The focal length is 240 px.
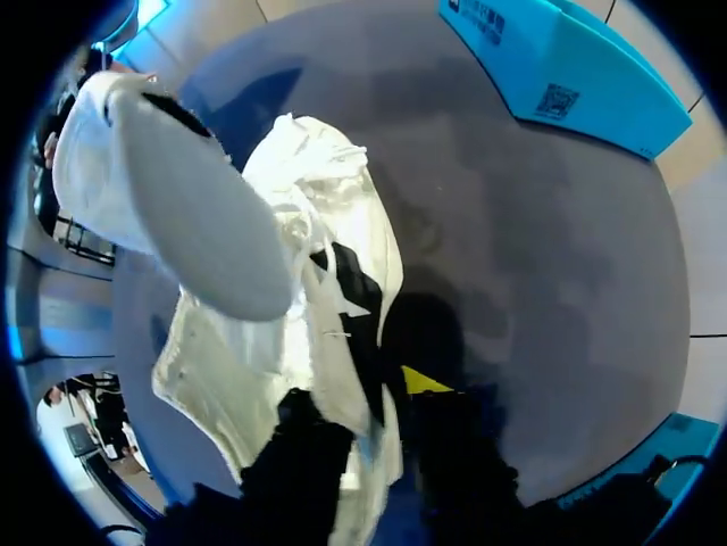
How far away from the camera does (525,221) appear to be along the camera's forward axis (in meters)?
0.163

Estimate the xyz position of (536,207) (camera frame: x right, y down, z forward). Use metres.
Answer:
(0.132, -0.061, 0.163)

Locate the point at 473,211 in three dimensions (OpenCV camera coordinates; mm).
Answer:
(72, -53, 169)

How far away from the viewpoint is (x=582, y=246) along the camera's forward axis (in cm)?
15.4

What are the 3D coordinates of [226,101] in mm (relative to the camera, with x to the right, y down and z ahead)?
(-237, -275, 234)

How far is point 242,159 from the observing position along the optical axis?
20.4 centimetres

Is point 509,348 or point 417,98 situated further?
point 417,98

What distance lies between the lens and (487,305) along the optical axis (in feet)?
0.521

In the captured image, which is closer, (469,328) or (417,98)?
(469,328)

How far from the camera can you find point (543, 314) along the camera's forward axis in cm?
15.2

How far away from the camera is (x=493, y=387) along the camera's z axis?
150mm

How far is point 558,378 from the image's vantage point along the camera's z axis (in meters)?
0.143

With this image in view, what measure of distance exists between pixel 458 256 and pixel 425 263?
2.5cm

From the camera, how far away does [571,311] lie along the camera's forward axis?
0.149 metres

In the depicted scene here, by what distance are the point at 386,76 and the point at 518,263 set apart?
243 mm

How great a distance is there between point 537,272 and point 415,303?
0.101 meters

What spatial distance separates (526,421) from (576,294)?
113mm

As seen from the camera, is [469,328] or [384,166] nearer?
[469,328]

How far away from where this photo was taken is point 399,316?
0.165 metres

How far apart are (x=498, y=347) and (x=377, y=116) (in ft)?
0.745

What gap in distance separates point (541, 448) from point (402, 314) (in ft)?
0.590
